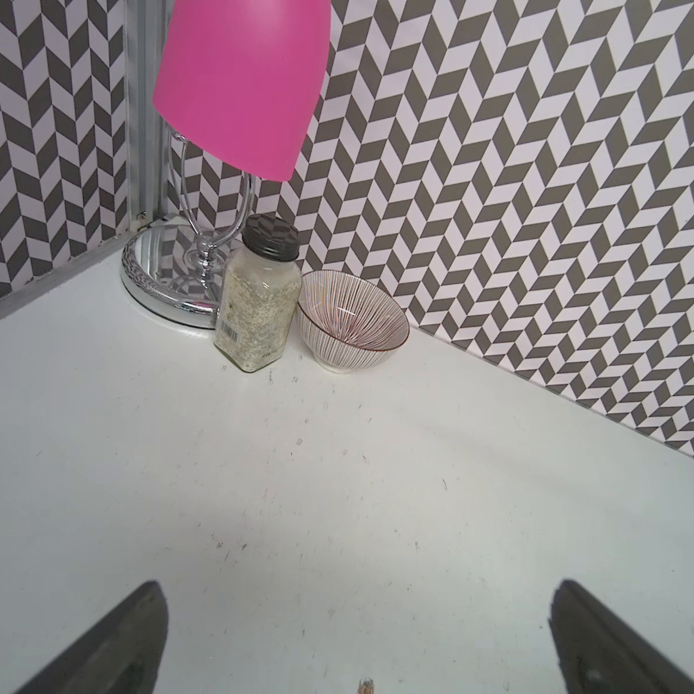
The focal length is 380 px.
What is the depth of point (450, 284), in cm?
49.4
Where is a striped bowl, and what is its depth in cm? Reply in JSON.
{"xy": [352, 321], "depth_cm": 41.5}
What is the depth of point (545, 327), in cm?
50.9
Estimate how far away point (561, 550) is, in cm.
34.2
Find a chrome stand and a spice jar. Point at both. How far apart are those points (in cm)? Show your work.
Chrome stand: at (175, 256), depth: about 38.6 cm
Spice jar: at (259, 276), depth: about 28.9 cm
Gap across the image: about 11.5 cm
Depth gap = 38.6 - 28.9 = 9.7 cm
Distance = sqrt(gap across the image^2 + depth gap^2) = sqrt(11.5^2 + 9.7^2) = 15.0 cm
